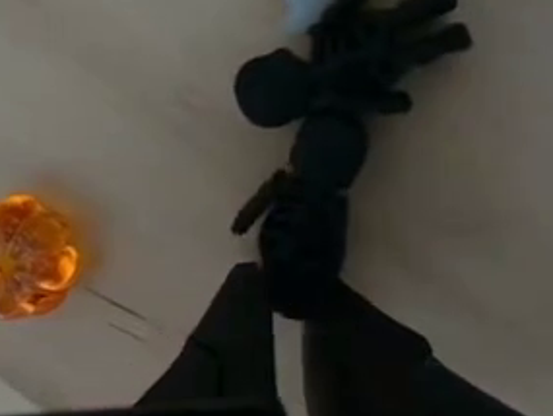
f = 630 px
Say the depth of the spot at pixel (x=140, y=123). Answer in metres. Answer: About 0.109 metres.
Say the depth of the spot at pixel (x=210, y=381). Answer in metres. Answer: About 0.066 metres.
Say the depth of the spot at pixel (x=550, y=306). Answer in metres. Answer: About 0.105 metres.
